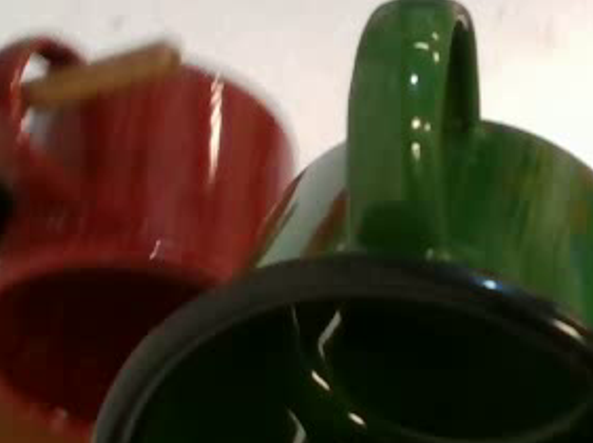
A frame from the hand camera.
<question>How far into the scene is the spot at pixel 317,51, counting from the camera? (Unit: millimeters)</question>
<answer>570 millimeters</answer>
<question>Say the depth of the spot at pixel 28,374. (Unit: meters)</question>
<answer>0.397 meters</answer>
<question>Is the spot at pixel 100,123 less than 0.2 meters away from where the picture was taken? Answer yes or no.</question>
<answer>no</answer>
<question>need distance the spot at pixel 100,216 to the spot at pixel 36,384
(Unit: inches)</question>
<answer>2.8 inches</answer>
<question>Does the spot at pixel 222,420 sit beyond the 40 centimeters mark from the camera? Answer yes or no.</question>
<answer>no</answer>
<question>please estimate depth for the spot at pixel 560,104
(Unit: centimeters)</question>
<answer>55.2 centimeters</answer>
